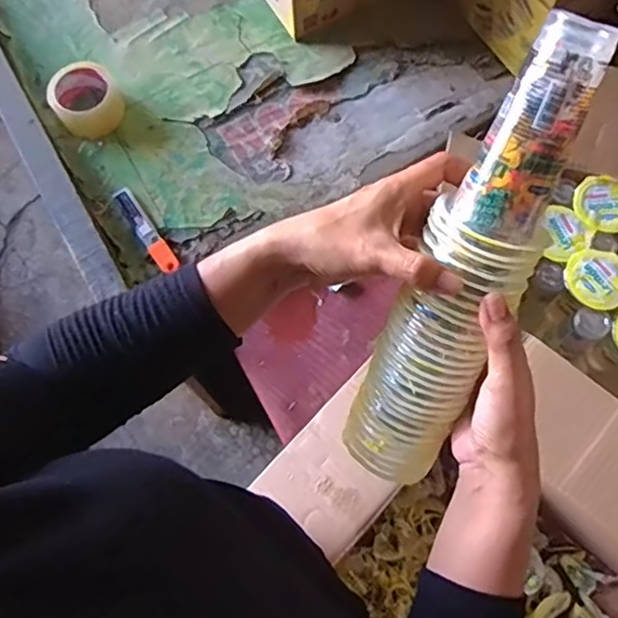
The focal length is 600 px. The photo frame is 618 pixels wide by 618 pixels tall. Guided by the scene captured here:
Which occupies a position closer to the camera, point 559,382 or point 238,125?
point 559,382

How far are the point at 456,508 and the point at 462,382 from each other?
8.7cm

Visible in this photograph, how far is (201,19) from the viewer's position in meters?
0.94

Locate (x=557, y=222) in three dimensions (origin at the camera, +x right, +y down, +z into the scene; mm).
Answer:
(301, -105, 726)

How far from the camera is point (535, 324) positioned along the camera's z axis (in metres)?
0.79

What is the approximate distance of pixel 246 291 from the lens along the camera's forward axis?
1.318 ft

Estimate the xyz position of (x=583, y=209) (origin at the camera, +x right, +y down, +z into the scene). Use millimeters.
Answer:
(334, -121, 730)

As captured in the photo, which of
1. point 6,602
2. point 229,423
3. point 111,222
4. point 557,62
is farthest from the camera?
point 229,423

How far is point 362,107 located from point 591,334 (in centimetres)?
45.3

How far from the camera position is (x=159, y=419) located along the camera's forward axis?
4.717ft

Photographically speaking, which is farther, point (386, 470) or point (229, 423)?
point (229, 423)

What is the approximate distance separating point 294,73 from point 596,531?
72.1cm

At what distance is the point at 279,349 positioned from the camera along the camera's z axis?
808 mm

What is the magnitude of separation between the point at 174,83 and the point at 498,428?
2.432 feet

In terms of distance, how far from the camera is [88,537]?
0.26 m

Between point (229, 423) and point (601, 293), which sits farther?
point (229, 423)

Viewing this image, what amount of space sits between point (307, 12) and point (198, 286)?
0.65m

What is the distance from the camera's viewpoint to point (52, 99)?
33.40 inches

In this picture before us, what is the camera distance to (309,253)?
1.251 ft

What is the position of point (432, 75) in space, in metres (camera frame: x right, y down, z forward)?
(0.183, -0.348, 0.892)

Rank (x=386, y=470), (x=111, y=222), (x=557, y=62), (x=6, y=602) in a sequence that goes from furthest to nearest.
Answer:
1. (x=111, y=222)
2. (x=386, y=470)
3. (x=557, y=62)
4. (x=6, y=602)

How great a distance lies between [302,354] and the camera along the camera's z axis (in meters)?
0.80

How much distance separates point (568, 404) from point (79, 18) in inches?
35.19
